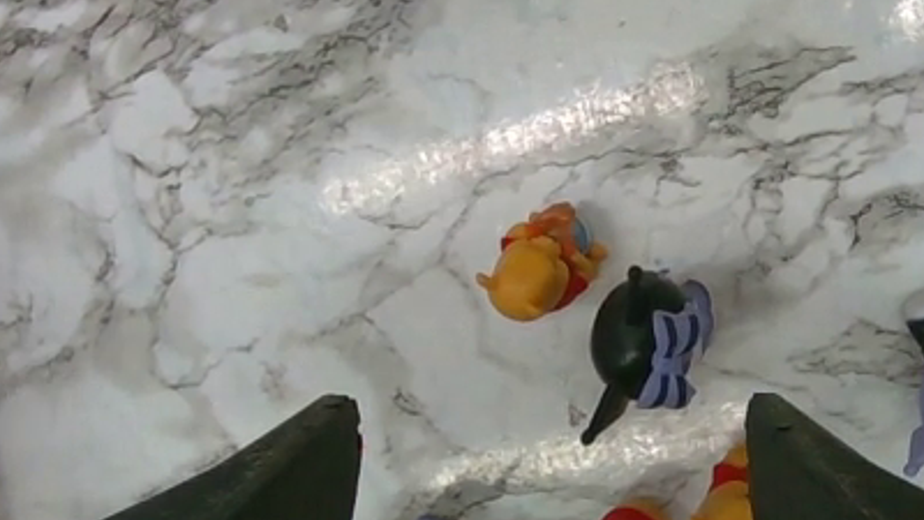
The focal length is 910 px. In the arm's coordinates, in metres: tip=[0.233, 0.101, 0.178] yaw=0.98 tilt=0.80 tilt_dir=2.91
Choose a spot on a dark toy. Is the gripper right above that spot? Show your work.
Dark toy: pixel (654, 324)
Where the gripper would land: (702, 311)
Error right in the picture ≈ -0.011 m
Error up in the picture ≈ -0.003 m
Picture right, in the arm's axes = (cos(yaw), sin(yaw)) = (cos(0.98), sin(0.98)) = (0.557, 0.830)
Picture up, in the arm's axes = (-sin(yaw), cos(yaw)) = (-0.830, 0.557)
Move = error right · picture right + error up · picture up = -0.011 · (0.557, 0.830) + (-0.003) · (-0.830, 0.557) = (-0.004, -0.011) m
Target = tip + move = (0.233, 0.101) + (-0.004, -0.011) = (0.229, 0.090) m
Distance to move = √((-0.004)² + (-0.011)²) = 0.012 m
Lined up (within 0.02 m)? 0.012 < 0.02, so yes
